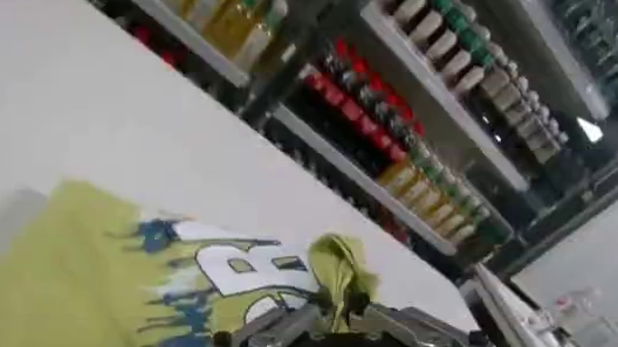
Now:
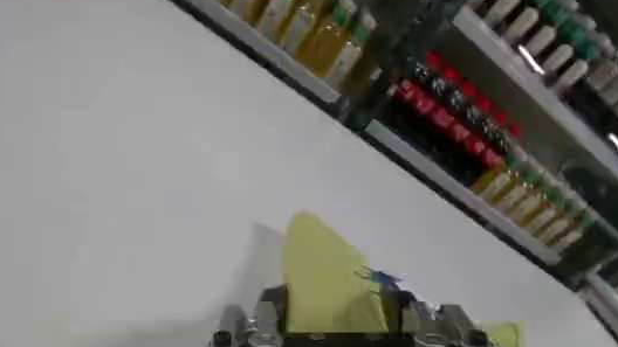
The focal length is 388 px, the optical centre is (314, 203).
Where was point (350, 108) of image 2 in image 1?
[259, 93]
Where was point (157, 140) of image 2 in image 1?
out of view
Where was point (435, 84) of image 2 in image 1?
[345, 77]
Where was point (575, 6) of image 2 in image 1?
[473, 16]
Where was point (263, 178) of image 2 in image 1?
[81, 148]
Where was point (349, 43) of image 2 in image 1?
[260, 26]
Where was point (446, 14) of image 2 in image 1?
[352, 7]
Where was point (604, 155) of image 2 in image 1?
[496, 157]
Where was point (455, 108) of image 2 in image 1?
[364, 102]
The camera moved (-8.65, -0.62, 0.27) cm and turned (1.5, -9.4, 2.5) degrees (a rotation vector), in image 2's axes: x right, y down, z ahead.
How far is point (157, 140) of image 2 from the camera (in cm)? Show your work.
Match in image 1: out of view, so can't triangulate
Depth ≈ 25.7 cm
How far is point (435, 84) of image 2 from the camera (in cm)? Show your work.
Match in image 1: (345, 77)
Lens distortion: small
Corrected for the turn = (345, 77) rotated by (-1.5, 9.4, -2.5) degrees = (404, 82)
Parallax in x = 404 − 435 = -31 px
Pixels from centre = 404 − 314 = 90 px
Depth = (focal length × move right − pixels from centre × move ahead) ÷ parallax = (388 × (-8.65) − 90 × 0.27) ÷ (-31) = (-3356.2 − 24.3) ÷ (-31) = -3380.5 ÷ (-31) = 109.0 cm
